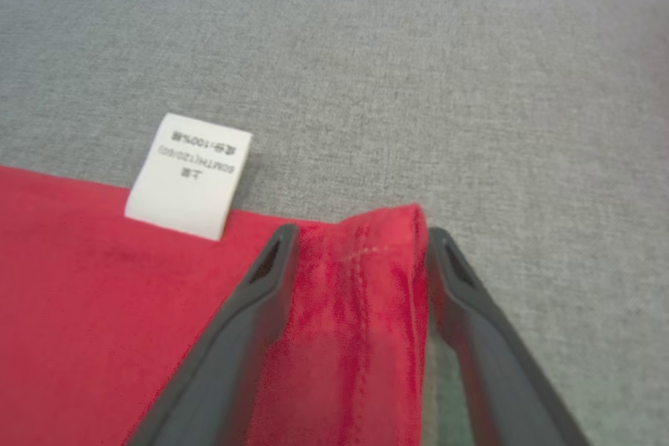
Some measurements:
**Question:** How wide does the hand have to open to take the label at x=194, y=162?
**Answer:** About 25 mm, judging by the image.

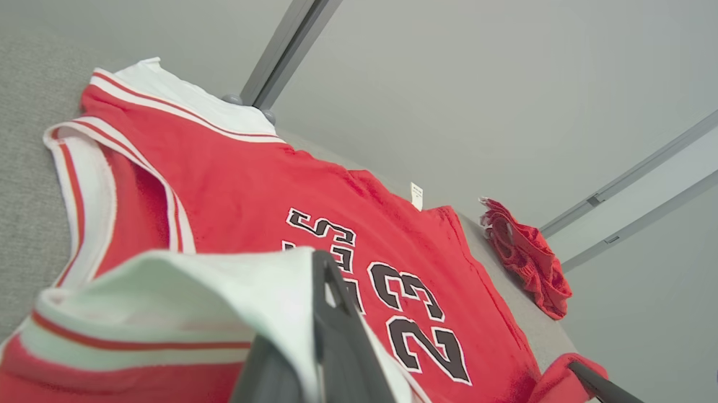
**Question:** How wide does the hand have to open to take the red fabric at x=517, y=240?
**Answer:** About 63 mm, judging by the image.

